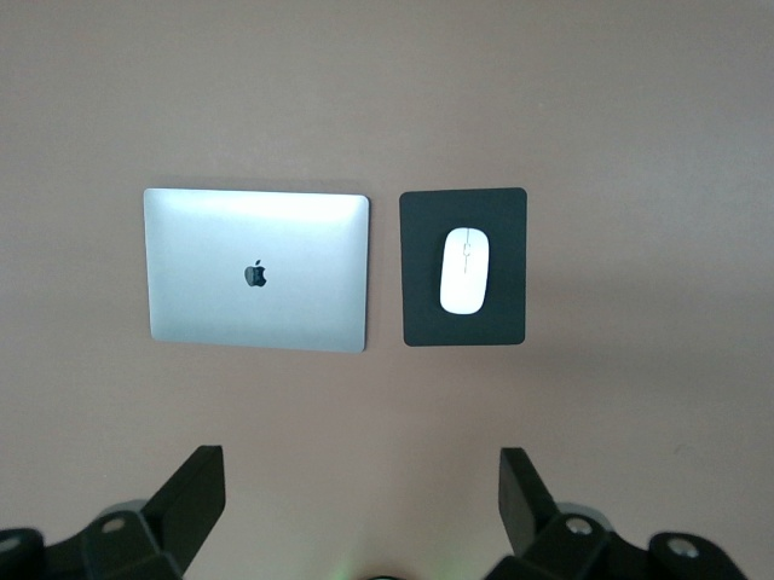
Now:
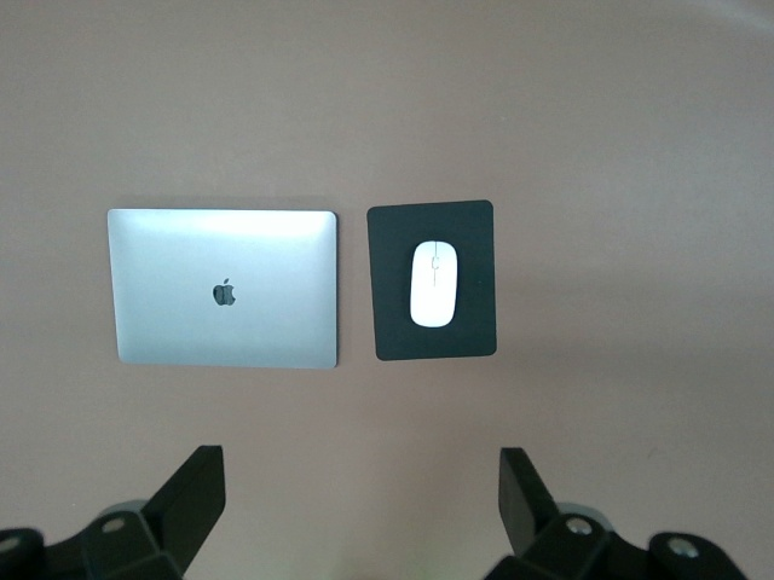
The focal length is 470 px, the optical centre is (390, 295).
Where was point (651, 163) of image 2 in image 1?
[691, 154]
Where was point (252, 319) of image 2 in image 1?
[282, 301]
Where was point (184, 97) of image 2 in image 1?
[221, 78]
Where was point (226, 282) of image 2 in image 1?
[258, 263]
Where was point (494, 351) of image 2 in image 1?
[522, 340]
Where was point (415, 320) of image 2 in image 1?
[444, 307]
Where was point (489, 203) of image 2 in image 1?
[523, 191]
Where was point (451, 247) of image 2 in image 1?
[483, 234]
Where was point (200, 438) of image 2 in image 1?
[227, 418]
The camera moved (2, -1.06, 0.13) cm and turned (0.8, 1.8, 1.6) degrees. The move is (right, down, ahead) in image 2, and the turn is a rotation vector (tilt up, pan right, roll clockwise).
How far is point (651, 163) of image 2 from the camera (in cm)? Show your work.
In image 1: (691, 154)
Lens distortion: small
Corrected for the turn = (691, 154) rotated by (-0.8, -1.8, -1.6) degrees = (666, 156)
Disparity in x = 666 - 651 = 15 px
Pixels from centre = 666 - 390 = 276 px
Depth = (focal length * move right - pixels from centre * move ahead) / disparity = (470 * 2 - 276 * 0.13) / 15 = (940 - 35.88) / 15 = 904.12 / 15 = 60.3 cm
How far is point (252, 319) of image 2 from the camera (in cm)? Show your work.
In image 1: (282, 301)
Lens distortion: small
Corrected for the turn = (282, 301) rotated by (-0.8, -1.8, -1.6) degrees = (267, 311)
Disparity in x = 267 - 252 = 15 px
Pixels from centre = 267 - 390 = -123 px
Depth = (focal length * move right - pixels from centre * move ahead) / disparity = (470 * 2 - (-123) * 0.13) / 15 = (940 - (-15.99)) / 15 = 955.99 / 15 = 63.7 cm
